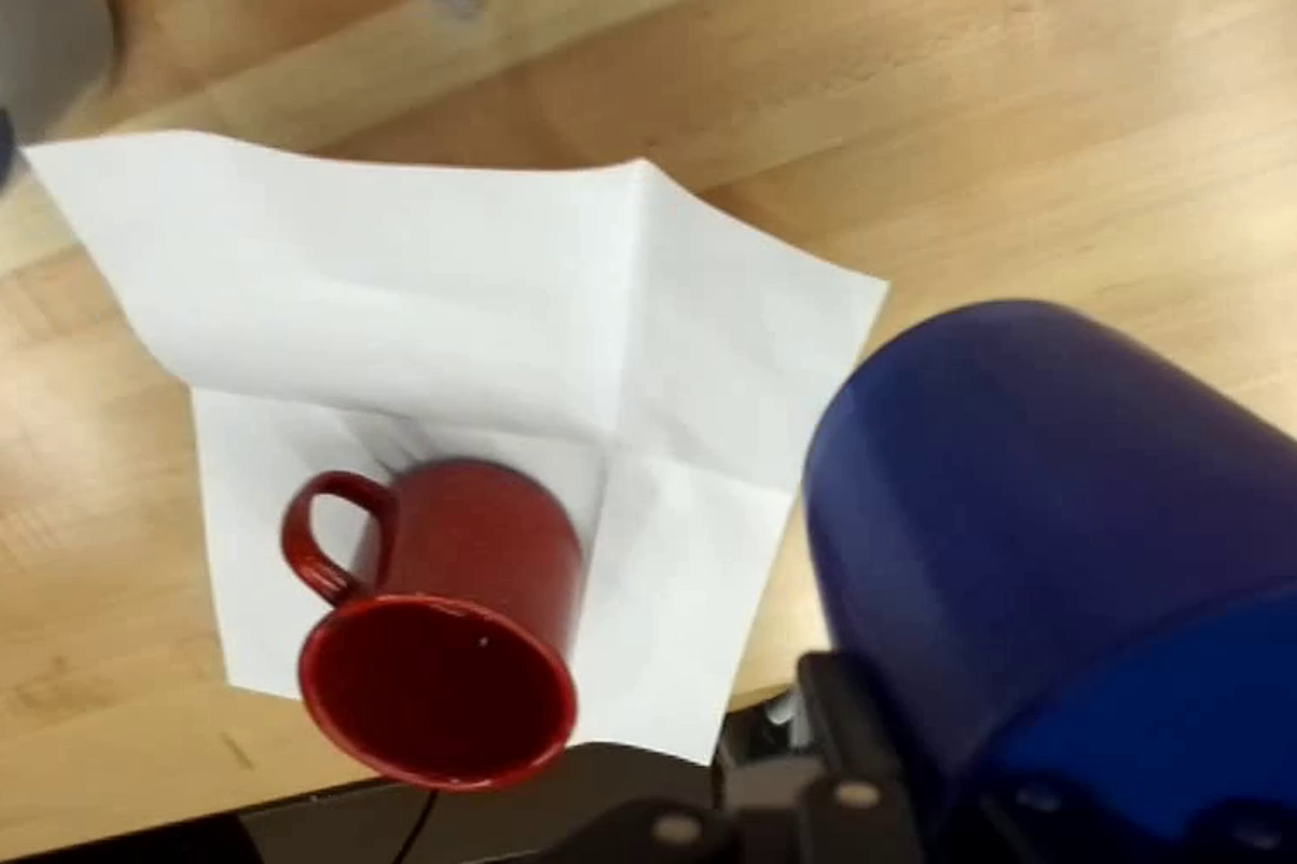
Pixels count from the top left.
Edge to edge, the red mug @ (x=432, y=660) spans eight centimetres.
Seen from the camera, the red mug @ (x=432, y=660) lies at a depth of forty-five centimetres.
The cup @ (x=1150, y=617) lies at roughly twelve centimetres from the camera.
